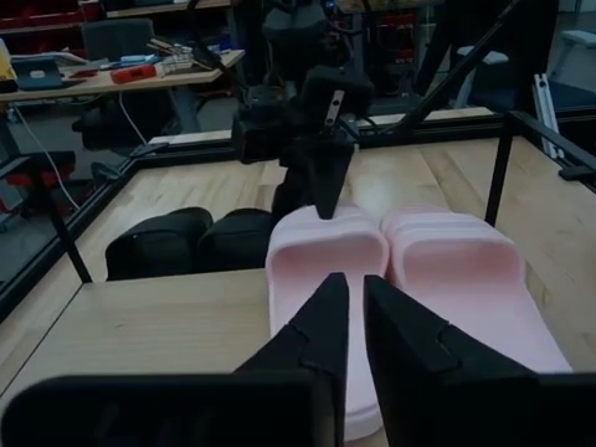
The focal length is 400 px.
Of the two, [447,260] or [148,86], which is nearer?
[447,260]

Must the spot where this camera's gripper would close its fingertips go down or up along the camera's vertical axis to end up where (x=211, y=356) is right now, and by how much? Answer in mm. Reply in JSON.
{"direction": "down", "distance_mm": 84}

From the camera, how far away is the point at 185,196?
666 mm

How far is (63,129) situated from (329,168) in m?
3.656

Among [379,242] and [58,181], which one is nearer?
[379,242]

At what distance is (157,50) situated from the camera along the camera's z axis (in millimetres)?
2335

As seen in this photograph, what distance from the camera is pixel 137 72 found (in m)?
2.105

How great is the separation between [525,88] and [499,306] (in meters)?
0.537

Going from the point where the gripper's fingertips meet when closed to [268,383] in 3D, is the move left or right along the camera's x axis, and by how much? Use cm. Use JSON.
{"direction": "left", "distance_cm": 1.8}

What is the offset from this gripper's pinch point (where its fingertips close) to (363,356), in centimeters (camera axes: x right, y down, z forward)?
(3.3, 7.9, 18.7)

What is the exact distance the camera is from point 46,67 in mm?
2140

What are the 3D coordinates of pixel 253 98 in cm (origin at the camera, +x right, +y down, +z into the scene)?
(-4.3, -12.2, 39.7)

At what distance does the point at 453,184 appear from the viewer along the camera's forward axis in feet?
1.945

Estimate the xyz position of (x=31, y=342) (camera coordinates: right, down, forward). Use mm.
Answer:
(-269, 120, 417)

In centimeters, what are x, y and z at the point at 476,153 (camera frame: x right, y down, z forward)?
(30.8, -12.1, 67.9)

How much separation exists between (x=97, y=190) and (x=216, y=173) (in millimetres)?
200

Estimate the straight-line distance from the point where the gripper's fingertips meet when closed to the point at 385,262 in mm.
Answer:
226

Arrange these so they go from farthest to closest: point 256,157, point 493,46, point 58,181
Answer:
point 58,181
point 493,46
point 256,157

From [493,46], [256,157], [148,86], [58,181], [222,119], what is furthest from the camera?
[222,119]

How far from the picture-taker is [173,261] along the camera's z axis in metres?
0.436

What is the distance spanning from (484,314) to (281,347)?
27.6 centimetres

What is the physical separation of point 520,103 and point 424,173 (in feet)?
0.793

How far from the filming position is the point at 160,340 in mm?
337

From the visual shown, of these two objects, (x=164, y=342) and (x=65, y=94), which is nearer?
(x=164, y=342)

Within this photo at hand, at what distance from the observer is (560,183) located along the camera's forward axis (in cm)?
55.9

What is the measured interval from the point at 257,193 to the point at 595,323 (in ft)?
1.534

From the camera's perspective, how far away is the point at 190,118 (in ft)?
8.465
